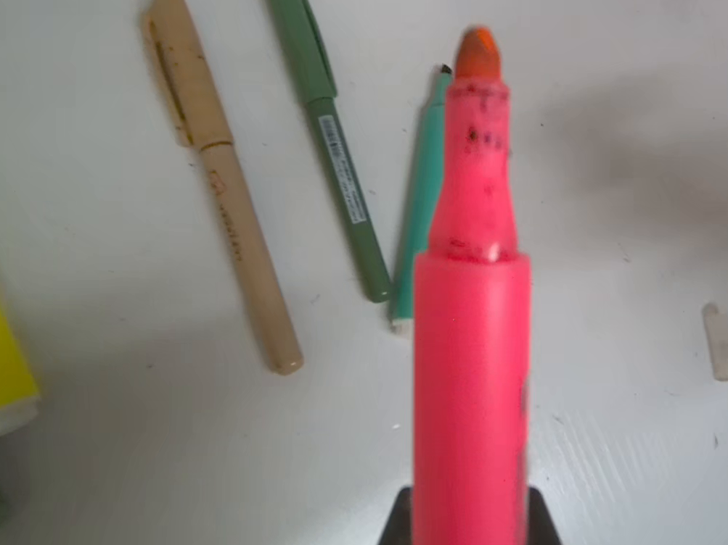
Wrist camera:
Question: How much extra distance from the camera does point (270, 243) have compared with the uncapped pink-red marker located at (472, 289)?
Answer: 133 millimeters

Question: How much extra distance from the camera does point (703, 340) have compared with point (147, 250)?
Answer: 61 millimeters

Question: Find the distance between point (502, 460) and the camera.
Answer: 60 millimeters

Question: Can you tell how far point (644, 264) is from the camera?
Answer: 241 millimeters

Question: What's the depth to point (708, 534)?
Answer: 220 millimeters

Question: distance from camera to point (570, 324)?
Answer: 221 millimeters

